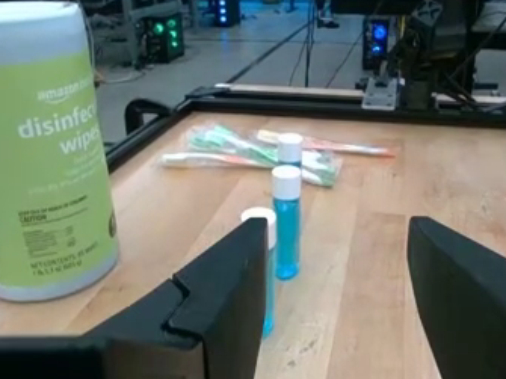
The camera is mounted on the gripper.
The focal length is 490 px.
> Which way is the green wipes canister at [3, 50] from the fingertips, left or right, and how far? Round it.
20 cm to the left or so.
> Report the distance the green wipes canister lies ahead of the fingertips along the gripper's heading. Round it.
About 22 cm, forward only.
